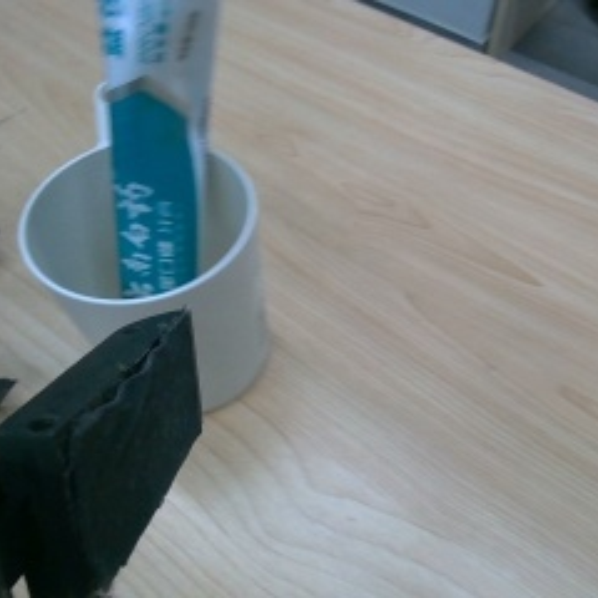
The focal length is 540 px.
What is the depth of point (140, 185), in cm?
17.9
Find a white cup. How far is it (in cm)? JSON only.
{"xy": [66, 235], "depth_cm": 19.7}
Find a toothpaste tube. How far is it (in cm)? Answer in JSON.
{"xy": [158, 31], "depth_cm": 15.6}
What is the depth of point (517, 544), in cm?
22.2
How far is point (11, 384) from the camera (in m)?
0.23
